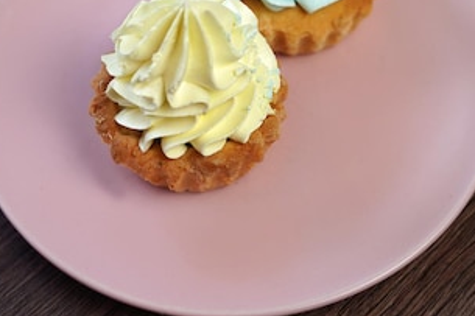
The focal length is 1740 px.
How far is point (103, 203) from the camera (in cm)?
63.1
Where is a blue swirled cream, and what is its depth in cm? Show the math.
Pixel: (190, 72)
Edge pixels: (114, 44), (271, 100)
Apparent span = √((271 − 114)² + (100 − 44)²) = 167 px
True span ≈ 5.9 cm
Distance from the camera = focal length × true span ÷ apparent span = 1740 × 5.9 ÷ 167 = 61.5 cm
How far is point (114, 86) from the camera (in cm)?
62.3
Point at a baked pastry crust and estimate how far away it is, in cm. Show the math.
Pixel: (190, 159)
Edge pixels: (98, 134), (262, 158)
Apparent span = √((262 − 98)² + (158 − 134)²) = 166 px
True span ≈ 6.0 cm
Distance from the camera = focal length × true span ÷ apparent span = 1740 × 6.0 ÷ 166 = 62.9 cm
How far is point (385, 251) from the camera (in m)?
0.618
